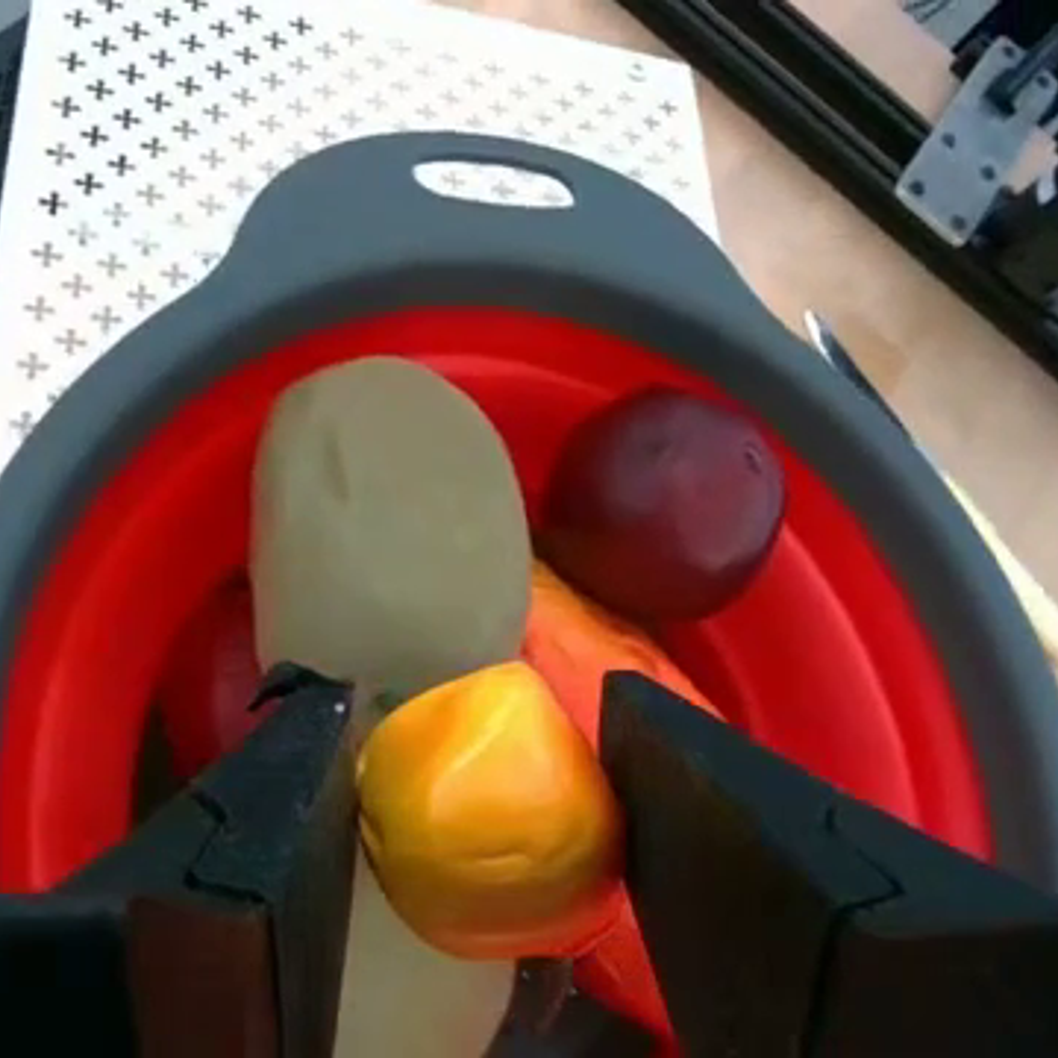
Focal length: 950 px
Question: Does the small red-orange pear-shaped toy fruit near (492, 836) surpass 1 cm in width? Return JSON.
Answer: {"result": true}

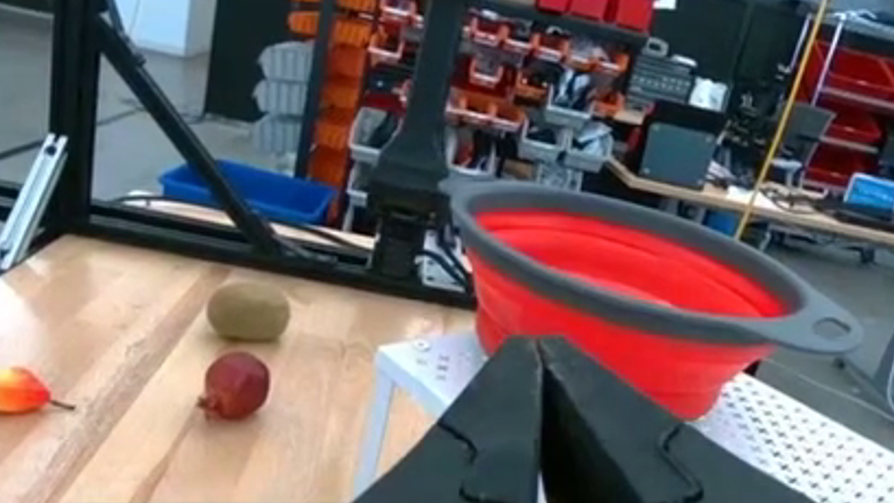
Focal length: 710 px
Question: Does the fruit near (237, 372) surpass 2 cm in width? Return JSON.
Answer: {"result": true}

